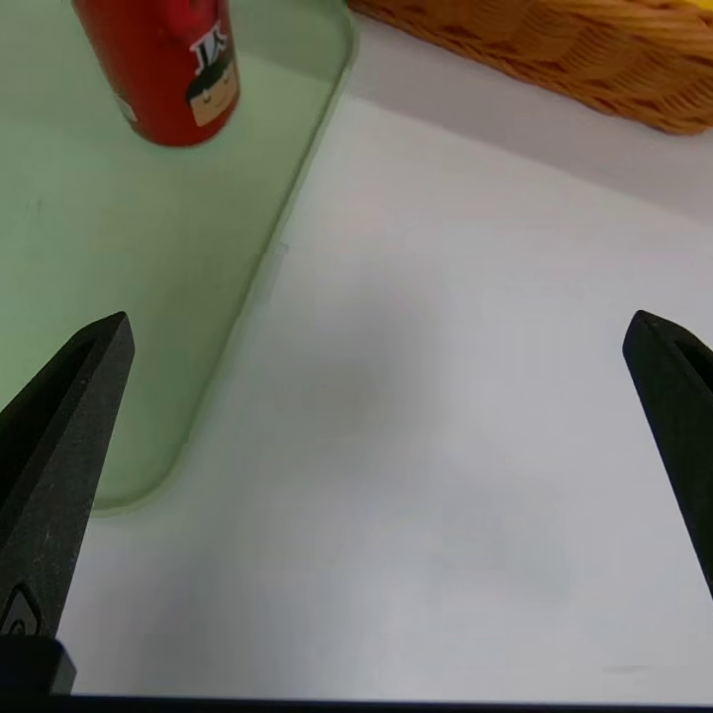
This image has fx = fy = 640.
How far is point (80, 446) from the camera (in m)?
0.094
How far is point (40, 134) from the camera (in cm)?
29.9
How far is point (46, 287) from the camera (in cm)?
28.2
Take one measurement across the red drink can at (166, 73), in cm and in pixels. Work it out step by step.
True span ≈ 5.6 cm
Edges: (105, 73), (238, 73)
Apparent span = 238 - 105 = 133 px
